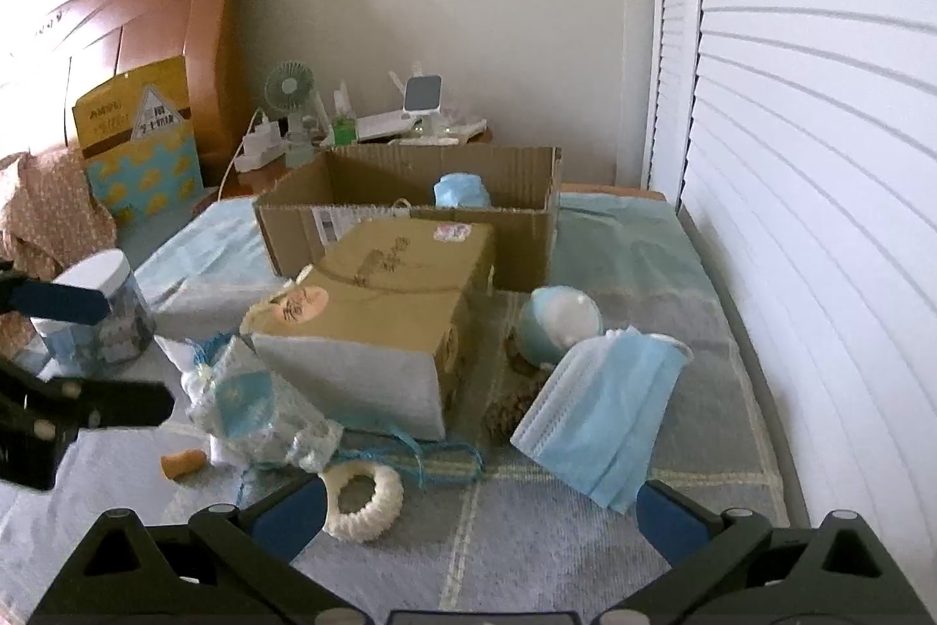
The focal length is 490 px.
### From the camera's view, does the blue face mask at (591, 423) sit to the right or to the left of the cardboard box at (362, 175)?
right

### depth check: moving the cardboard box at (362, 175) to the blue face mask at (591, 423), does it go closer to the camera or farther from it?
closer

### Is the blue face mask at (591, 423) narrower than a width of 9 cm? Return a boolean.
True

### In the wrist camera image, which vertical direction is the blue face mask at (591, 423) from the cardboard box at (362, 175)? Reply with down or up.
down

